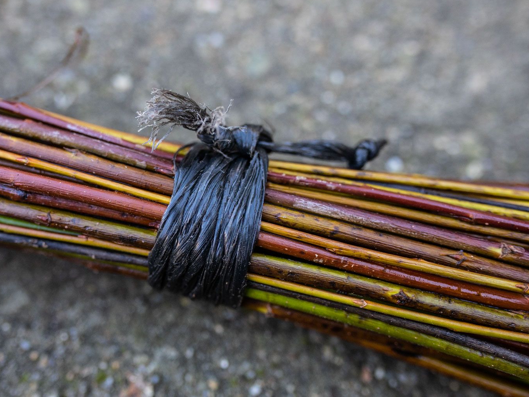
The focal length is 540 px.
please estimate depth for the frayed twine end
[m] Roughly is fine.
0.16

